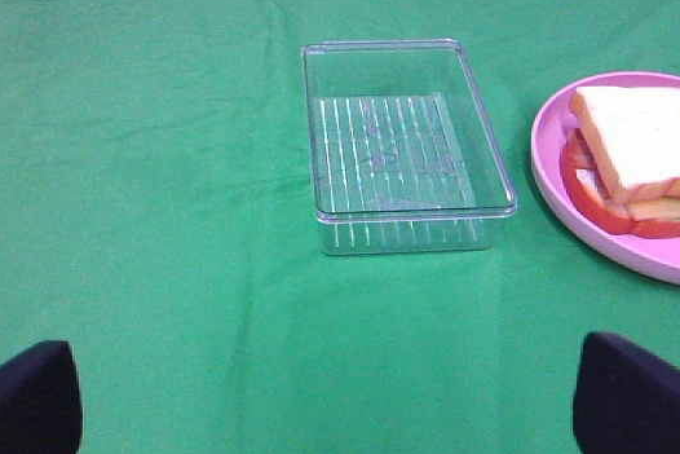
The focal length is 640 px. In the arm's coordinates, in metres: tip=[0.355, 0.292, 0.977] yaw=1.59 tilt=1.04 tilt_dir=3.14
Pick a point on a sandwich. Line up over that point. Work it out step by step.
Sandwich: at (658, 158)
Where the gripper would land: below the picture
Error right in the picture ~ 0.243 m
Error up in the picture ~ 0.256 m
Picture right, in the arm's axes = (cos(yaw), sin(yaw)) = (cos(1.59), sin(1.59)) = (-0.019, 1.000)
Picture up, in the arm's axes = (-sin(yaw), cos(yaw)) = (-1.000, -0.019)
Move = error right * picture right + error up * picture up = 0.243 * (-0.019, 1.000) + 0.256 * (-1.000, -0.019) = (-0.261, 0.238) m
New position = tip + move = (0.355, 0.292) + (-0.261, 0.238) = (0.094, 0.530) m
Distance to move = sqrt((-0.261)**2 + 0.238**2) = 0.353 m
Lined up before the move (within 0.02 m)? 0.353 >= 0.02, so no
